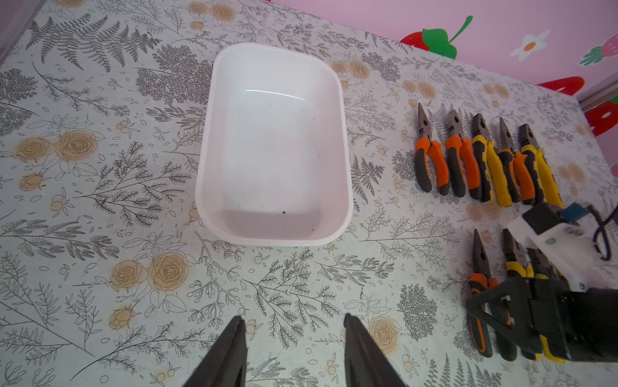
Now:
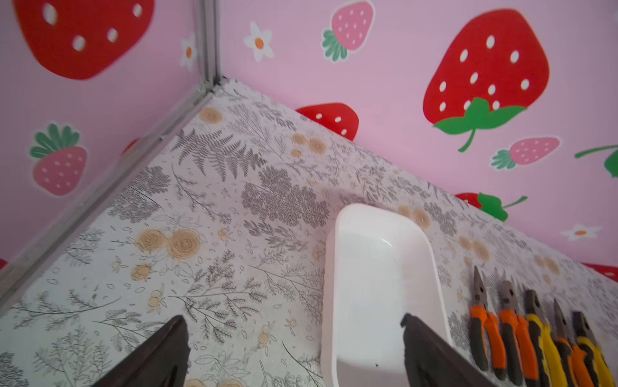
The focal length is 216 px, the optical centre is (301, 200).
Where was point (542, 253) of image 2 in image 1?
[492, 81]
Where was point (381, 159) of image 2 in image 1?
[307, 15]
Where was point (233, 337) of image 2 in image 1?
[161, 218]
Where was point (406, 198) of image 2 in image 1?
[340, 53]
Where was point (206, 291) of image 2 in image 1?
[118, 184]
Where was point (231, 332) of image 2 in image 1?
[158, 215]
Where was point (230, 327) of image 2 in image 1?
[155, 210]
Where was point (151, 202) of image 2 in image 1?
[19, 110]
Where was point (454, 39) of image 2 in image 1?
out of view
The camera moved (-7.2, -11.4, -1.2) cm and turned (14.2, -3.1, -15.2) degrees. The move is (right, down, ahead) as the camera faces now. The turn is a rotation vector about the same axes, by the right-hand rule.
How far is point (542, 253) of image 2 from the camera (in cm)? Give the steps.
In image 1: (492, 81)
Lens distortion: small, but non-square pixels can throw off triangulation
Depth by eye ≈ 48.3 cm
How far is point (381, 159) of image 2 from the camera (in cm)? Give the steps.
In image 1: (307, 15)
Lens distortion: small, but non-square pixels can throw off triangulation
Depth by eye ≈ 48.1 cm
